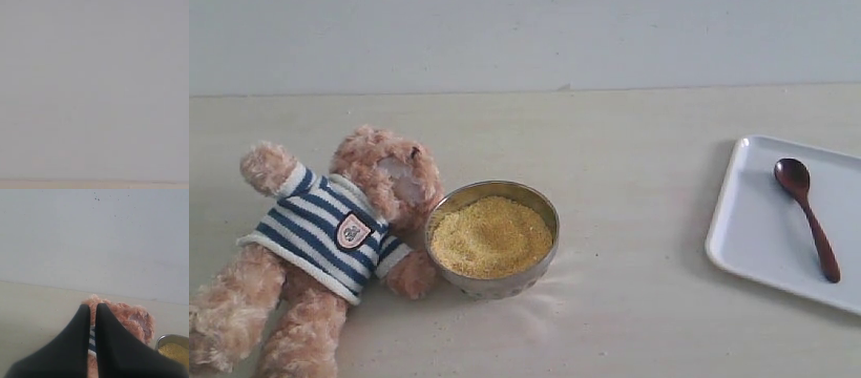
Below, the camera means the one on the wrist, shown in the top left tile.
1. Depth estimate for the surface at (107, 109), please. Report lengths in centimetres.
~70.4 cm
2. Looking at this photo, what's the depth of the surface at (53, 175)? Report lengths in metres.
~0.737 m
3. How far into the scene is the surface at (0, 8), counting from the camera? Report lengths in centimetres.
~64.1 cm
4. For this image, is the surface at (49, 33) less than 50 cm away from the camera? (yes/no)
no
